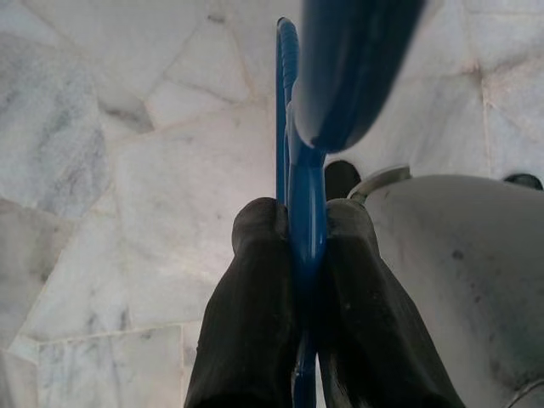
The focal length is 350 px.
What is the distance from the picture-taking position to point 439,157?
1.920 feet

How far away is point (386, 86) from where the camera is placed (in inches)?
2.57

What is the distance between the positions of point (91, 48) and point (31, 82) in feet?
0.47

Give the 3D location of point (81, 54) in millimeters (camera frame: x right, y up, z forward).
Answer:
(-366, 279, 652)

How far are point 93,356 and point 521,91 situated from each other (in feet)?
3.09

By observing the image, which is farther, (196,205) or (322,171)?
(196,205)

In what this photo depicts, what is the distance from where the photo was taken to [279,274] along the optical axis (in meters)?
0.07

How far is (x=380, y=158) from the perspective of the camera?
0.60 m

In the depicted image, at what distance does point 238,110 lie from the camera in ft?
2.04

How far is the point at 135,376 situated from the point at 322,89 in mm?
807

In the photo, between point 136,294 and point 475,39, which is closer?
point 475,39

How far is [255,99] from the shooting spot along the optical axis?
2.020 ft

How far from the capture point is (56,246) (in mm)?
705

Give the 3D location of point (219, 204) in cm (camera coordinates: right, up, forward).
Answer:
(-10.3, -0.4, 64.9)

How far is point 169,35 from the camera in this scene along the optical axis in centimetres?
62.4

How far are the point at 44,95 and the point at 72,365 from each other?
21.87 inches

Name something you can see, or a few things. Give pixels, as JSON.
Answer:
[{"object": "blue hanger", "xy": [293, 101]}]

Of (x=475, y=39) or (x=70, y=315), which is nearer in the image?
(x=475, y=39)
